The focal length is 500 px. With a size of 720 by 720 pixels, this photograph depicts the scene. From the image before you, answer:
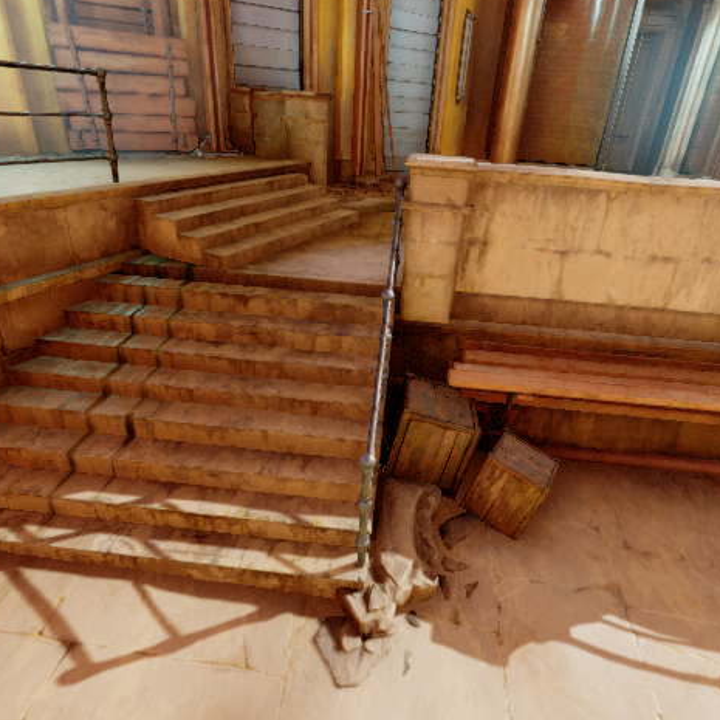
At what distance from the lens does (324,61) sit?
27.8ft

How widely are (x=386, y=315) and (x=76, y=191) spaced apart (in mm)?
3168

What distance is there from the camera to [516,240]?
4543 mm

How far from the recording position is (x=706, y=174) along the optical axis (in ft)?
34.3

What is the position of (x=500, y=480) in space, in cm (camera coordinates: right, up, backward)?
(123, -105, -426)

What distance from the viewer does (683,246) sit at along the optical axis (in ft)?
14.4

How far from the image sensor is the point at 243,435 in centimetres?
416

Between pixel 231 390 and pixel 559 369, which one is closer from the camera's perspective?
pixel 231 390

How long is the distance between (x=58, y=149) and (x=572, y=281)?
274 inches

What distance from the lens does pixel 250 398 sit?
433 cm

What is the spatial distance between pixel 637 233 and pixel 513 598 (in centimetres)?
333

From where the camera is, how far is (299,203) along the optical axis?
22.7ft

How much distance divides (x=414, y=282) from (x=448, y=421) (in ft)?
4.50

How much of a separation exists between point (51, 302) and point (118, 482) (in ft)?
6.20

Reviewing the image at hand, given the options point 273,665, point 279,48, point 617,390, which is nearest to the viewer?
point 273,665

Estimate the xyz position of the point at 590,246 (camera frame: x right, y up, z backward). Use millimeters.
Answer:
(2134, 1043, -4484)

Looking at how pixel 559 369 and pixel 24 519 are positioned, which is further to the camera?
pixel 559 369

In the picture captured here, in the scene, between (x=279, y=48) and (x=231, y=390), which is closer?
(x=231, y=390)

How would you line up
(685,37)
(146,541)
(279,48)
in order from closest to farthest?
(146,541), (279,48), (685,37)

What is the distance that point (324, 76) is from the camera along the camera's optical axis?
857 cm

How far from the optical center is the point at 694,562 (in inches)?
176

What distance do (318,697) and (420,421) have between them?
2.16 m

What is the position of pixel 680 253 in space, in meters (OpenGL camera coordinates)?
(2.93, 0.98, -4.41)
